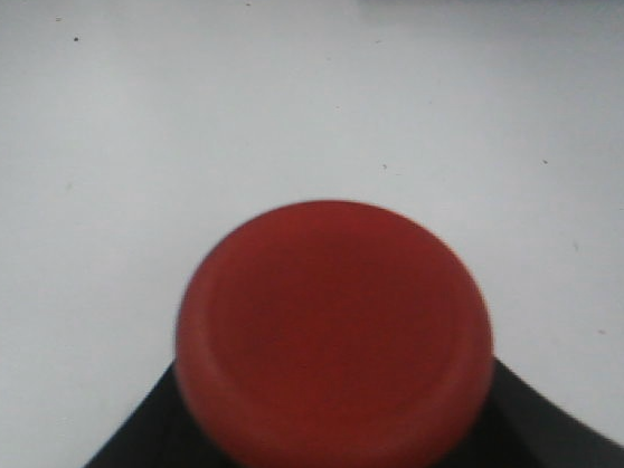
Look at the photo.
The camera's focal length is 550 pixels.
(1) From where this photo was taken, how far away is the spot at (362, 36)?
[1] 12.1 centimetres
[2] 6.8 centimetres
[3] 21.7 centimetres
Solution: [3] 21.7 centimetres
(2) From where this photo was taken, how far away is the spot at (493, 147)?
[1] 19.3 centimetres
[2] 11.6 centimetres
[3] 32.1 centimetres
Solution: [1] 19.3 centimetres
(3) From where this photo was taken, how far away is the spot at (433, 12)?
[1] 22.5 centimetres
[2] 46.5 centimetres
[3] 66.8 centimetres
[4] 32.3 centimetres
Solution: [1] 22.5 centimetres
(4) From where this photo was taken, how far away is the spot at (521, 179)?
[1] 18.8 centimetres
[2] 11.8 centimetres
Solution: [1] 18.8 centimetres
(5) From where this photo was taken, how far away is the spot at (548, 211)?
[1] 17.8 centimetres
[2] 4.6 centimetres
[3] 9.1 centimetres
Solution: [1] 17.8 centimetres
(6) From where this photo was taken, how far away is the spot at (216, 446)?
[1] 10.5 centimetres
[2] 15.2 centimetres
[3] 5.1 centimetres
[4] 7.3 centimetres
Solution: [4] 7.3 centimetres
